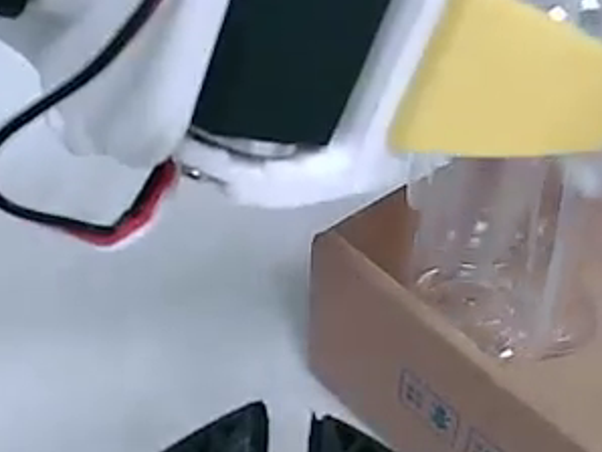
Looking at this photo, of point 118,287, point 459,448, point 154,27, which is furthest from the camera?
point 118,287

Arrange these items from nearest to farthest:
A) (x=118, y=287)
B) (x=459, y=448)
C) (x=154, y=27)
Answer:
1. (x=154, y=27)
2. (x=459, y=448)
3. (x=118, y=287)

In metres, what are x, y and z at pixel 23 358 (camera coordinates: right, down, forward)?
(-0.077, 0.037, 0.253)

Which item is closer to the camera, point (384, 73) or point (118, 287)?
point (384, 73)

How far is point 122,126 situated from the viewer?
0.113 m

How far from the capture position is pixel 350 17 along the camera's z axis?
4.47 inches

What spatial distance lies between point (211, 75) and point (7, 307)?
0.586 feet

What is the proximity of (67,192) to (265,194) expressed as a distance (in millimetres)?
197

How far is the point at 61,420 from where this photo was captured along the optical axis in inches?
9.33

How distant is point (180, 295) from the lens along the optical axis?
0.273 m

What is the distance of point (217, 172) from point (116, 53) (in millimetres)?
23

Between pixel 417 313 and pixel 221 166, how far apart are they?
0.270 feet

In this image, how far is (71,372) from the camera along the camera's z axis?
0.250m

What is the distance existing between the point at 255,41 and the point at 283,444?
0.144m

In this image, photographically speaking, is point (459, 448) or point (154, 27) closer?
point (154, 27)

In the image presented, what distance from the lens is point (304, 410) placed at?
24.0 cm

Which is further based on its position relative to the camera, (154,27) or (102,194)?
(102,194)

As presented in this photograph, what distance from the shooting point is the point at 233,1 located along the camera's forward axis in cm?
10.5

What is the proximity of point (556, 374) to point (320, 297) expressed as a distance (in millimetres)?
76

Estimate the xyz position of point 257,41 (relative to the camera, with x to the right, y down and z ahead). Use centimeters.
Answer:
(-0.5, -2.2, 11.0)

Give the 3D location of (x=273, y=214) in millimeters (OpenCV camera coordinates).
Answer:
(-9, -4, 303)

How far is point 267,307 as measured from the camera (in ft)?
0.885

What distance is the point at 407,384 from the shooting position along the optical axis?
0.675 ft
